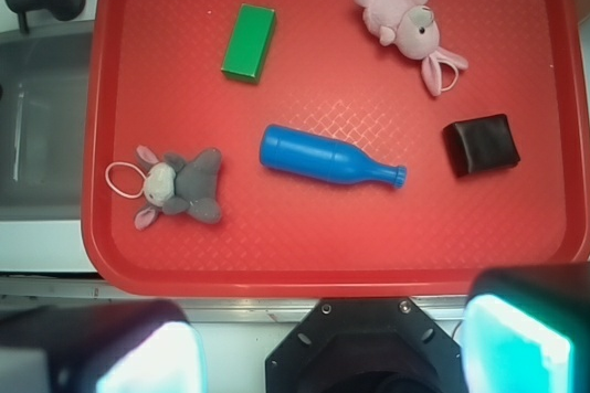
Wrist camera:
Q: I need to know whether the blue bottle is too wide for fingers that open to 0.71 inches. Is it? Return a boolean.
A: true
Q: The red tray @ (295, 237) is the goal: which vertical direction on screen gets the blue bottle there?
A: down
